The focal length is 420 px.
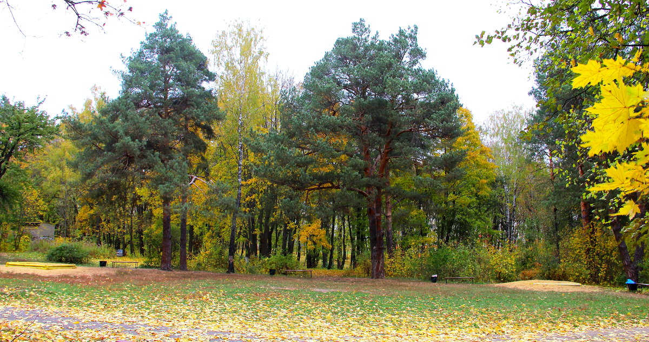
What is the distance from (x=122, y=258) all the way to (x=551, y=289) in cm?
2762

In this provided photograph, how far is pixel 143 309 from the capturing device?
27.9 feet

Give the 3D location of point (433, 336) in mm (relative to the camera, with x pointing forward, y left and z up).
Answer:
(6574, -1699, -2580)

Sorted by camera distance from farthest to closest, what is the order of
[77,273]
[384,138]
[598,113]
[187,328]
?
[384,138]
[77,273]
[187,328]
[598,113]

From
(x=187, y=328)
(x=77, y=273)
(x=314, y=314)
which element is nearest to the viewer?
(x=187, y=328)

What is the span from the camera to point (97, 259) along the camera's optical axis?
27906mm

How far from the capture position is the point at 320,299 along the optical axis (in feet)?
38.4

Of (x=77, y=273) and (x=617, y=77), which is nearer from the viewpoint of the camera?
(x=617, y=77)

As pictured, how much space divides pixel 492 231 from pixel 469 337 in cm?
2255

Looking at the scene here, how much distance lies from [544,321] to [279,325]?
542 centimetres

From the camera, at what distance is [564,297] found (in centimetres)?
1355

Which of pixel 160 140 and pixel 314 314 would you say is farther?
pixel 160 140

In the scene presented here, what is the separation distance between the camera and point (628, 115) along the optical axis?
1.24 m

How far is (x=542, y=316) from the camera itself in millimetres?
9211

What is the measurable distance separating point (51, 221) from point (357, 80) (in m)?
45.3

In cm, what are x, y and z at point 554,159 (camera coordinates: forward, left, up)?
(2158, -1175, 58)

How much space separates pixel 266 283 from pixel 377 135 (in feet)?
26.4

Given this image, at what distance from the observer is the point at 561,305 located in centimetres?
1116

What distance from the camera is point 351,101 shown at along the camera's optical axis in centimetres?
1992

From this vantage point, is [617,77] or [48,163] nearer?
[617,77]

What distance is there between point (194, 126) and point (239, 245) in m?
17.3

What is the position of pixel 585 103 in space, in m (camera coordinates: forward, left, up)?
(5.20, -3.22, 0.83)

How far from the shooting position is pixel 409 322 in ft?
26.2
